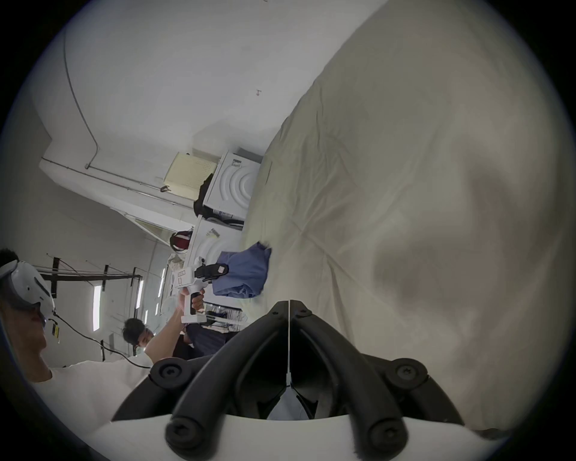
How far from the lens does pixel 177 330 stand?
429 mm

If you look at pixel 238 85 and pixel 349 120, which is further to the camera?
pixel 238 85

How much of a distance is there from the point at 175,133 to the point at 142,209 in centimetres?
109.4

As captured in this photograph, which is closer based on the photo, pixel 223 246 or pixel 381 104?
pixel 381 104

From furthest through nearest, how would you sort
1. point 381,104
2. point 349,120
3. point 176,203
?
point 176,203 → point 349,120 → point 381,104

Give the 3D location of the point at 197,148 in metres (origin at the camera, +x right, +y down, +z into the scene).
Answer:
(-0.955, -0.870, 1.504)

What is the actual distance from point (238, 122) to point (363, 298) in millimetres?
1469

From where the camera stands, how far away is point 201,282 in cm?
51.4

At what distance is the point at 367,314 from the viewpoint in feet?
0.476

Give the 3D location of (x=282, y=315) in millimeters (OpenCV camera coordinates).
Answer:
(-3, 47, 88)

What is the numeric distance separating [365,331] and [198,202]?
1.381 meters

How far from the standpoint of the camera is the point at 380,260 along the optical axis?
0.152 m

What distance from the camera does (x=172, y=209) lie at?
1.817 metres

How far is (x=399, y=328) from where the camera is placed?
10.9 centimetres

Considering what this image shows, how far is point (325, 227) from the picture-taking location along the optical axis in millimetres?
260

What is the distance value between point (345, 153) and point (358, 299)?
0.738 ft

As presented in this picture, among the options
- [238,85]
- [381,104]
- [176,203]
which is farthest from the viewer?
[176,203]

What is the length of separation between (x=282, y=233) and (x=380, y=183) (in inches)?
10.98

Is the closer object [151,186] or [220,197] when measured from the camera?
[220,197]

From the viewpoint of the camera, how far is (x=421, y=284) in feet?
0.347

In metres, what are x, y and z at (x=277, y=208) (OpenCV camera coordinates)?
(-0.032, -0.069, 0.516)

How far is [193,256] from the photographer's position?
104.7 centimetres
